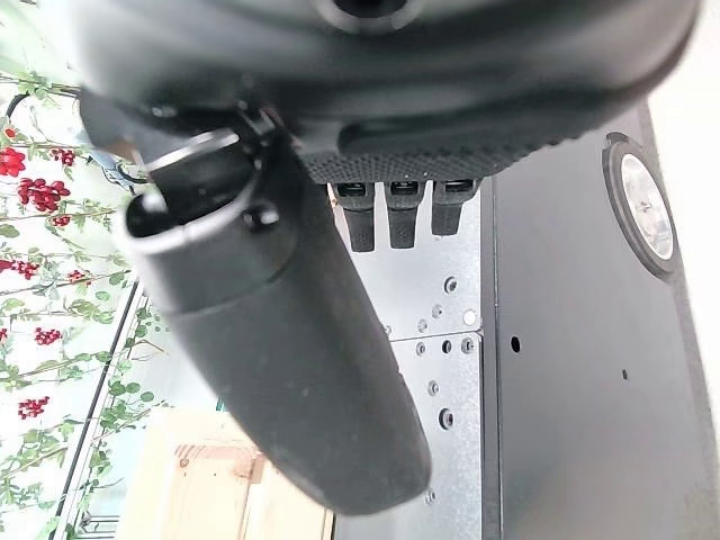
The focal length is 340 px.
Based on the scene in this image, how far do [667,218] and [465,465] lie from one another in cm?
36.9

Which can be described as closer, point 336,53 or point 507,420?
point 336,53

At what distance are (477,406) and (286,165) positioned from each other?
18.2cm

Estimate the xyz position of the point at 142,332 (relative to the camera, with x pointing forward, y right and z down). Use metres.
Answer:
(0.821, -0.507, 0.138)

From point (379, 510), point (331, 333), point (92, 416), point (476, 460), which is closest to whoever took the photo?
point (331, 333)

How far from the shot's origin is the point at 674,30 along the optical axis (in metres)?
0.043

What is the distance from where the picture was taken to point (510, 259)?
22.5 cm

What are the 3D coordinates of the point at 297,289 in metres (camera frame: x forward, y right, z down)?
(0.059, -0.010, 0.003)

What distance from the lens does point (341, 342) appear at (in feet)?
0.221

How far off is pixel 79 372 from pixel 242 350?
37.35 inches

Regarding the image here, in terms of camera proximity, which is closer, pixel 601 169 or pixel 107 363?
pixel 601 169

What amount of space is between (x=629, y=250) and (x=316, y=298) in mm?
358

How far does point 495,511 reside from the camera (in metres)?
0.177

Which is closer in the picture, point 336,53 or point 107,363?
point 336,53

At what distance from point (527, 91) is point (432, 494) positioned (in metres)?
0.219

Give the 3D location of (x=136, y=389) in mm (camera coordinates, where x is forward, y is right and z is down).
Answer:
(810, -514, 270)

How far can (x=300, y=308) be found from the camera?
0.198 ft

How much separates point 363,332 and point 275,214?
3.2 cm

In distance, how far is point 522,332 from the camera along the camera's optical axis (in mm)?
217

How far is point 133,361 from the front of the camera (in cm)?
80.4

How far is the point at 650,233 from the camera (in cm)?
34.7

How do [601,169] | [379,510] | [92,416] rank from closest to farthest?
[379,510]
[601,169]
[92,416]

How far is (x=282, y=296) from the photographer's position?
58 millimetres
